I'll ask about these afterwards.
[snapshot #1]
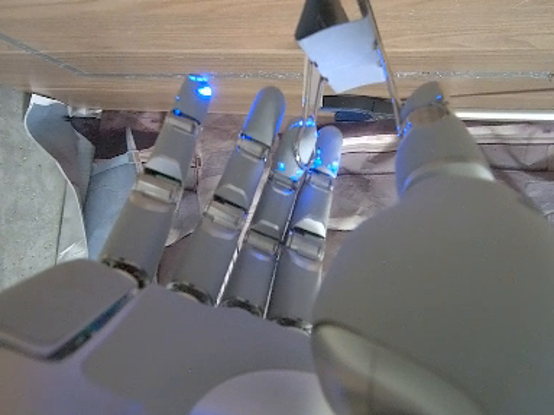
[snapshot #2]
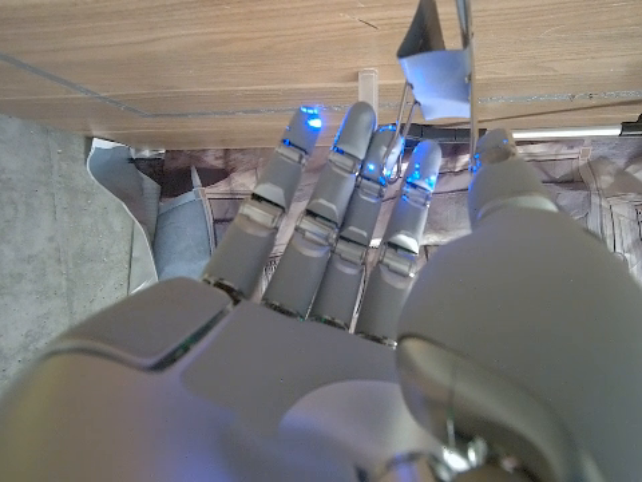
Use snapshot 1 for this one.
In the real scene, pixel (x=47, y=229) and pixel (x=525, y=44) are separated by 89.5 cm, point to point.
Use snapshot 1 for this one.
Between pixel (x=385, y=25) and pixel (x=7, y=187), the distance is 73.0 cm.
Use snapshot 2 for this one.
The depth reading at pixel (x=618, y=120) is 45.2 cm.
